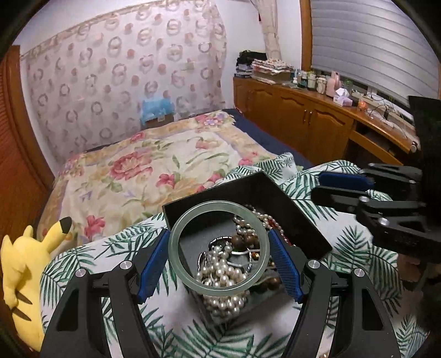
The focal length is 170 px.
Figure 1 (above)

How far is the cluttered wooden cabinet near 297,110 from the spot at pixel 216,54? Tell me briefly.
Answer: Looks like 1141mm.
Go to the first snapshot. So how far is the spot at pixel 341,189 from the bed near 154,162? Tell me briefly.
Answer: Estimated: 874mm.
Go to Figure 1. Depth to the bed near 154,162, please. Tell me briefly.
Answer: Looks like 849mm.
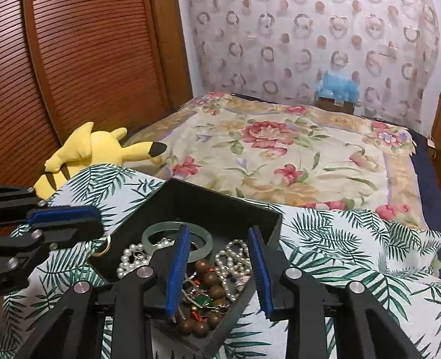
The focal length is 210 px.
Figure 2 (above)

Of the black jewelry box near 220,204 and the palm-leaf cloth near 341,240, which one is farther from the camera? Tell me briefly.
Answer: The palm-leaf cloth is further.
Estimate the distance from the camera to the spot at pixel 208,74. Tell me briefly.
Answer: Around 2078mm.
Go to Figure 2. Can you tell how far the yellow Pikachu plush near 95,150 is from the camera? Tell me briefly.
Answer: That's 620mm.
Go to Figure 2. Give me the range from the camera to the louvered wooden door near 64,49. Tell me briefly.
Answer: The camera is 612mm from the louvered wooden door near 64,49.
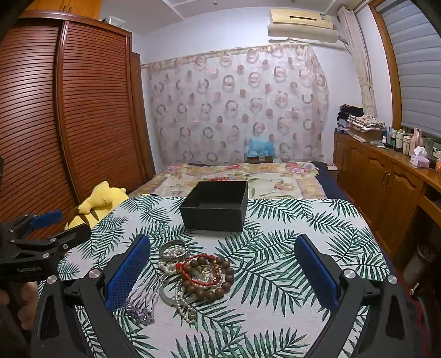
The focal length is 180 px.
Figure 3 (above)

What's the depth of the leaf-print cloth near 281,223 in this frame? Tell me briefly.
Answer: Estimated at 350mm.
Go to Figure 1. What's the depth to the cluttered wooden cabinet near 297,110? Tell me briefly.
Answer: It's about 1218mm away.
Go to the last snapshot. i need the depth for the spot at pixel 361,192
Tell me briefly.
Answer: Maybe 1269mm.
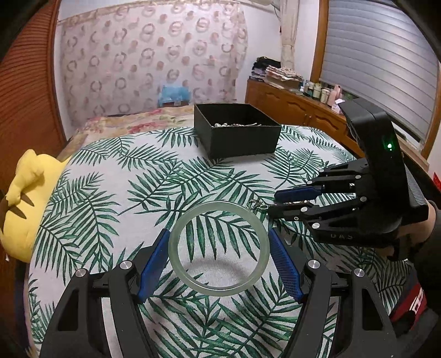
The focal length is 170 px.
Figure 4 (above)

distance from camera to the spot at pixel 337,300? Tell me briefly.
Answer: 117mm from the camera.
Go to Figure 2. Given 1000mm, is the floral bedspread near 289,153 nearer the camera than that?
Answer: yes
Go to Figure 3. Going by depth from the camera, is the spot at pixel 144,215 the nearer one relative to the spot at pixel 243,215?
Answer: no
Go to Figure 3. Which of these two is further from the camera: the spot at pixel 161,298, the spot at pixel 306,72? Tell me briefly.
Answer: The spot at pixel 306,72 sits farther back.
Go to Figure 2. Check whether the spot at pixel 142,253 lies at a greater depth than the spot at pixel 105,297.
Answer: yes
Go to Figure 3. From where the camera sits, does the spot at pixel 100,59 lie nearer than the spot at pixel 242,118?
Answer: yes
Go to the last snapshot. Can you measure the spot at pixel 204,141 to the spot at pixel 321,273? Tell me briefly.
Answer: 260mm or so.
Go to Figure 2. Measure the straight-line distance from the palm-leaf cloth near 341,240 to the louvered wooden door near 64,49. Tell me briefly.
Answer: Just about 1175mm.
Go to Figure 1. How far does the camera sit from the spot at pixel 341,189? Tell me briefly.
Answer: Depth: 111mm.
